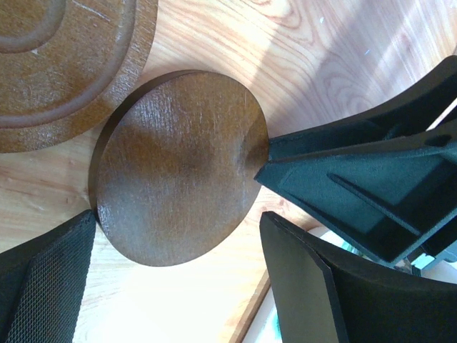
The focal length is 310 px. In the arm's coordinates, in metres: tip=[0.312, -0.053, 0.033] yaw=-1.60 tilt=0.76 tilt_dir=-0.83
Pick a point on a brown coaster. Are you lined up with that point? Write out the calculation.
Brown coaster: pixel (181, 153)
Spot straight below the gripper: (166, 201)
Error right in the image ~ 0.008 m
Error up in the image ~ 0.024 m
Image right, in the arm's axes = (cos(yaw), sin(yaw)) = (cos(-1.60), sin(-1.60)) = (-0.029, -1.000)
Image up, in the arm's axes = (-sin(yaw), cos(yaw)) = (1.000, -0.029)
Move = error right * image right + error up * image up = 0.008 * (-0.029, -1.000) + 0.024 * (1.000, -0.029) = (0.024, -0.009) m
Target = tip + move = (0.312, -0.053) + (0.024, -0.009) = (0.336, -0.062) m
Length of the move = sqrt(0.024**2 + (-0.009)**2) = 0.026 m
Lined up (within 0.02 m)? 0.026 >= 0.02, so no
